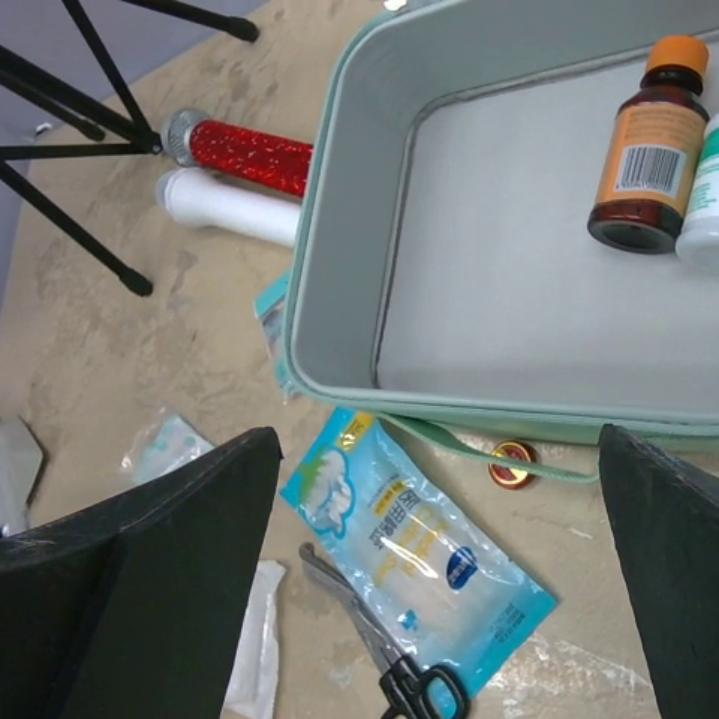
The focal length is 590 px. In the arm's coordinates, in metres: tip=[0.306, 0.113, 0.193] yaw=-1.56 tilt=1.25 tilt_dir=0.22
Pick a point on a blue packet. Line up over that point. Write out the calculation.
Blue packet: at (447, 592)
Spot straight below the gripper: (624, 494)
Gap right in the picture ≈ -0.098 m
Gap up in the picture ≈ -0.047 m
Picture right, in the arm's axes = (cos(yaw), sin(yaw)) = (cos(-1.56), sin(-1.56)) = (0.011, -1.000)
Picture up, in the arm's axes = (-sin(yaw), cos(yaw)) = (1.000, 0.011)
Move = gap right × picture right + gap up × picture up = -0.098 × (0.011, -1.000) + (-0.047) × (1.000, 0.011) = (-0.048, 0.097) m
Goal = tip + move = (0.306, 0.113) + (-0.048, 0.097) = (0.258, 0.210) m
Length of the move = √((-0.048)² + 0.097²) = 0.108 m
Already lined up (within 0.02 m)? 0.108 ≥ 0.02, so no
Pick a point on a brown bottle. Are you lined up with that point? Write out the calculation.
Brown bottle: at (635, 216)
Spot straight below the gripper: (624, 494)
Gap right in the picture ≈ 0.030 m
Gap up in the picture ≈ 0.119 m
Picture right, in the arm's axes = (cos(yaw), sin(yaw)) = (cos(-1.56), sin(-1.56)) = (0.011, -1.000)
Picture up, in the arm's axes = (-sin(yaw), cos(yaw)) = (1.000, 0.011)
Move = gap right × picture right + gap up × picture up = 0.030 × (0.011, -1.000) + 0.119 × (1.000, 0.011) = (0.119, -0.029) m
Goal = tip + move = (0.306, 0.113) + (0.119, -0.029) = (0.425, 0.084) m
Length of the move = √(0.119² + (-0.029)²) = 0.122 m
Lined up (within 0.02 m)? 0.122 ≥ 0.02, so no
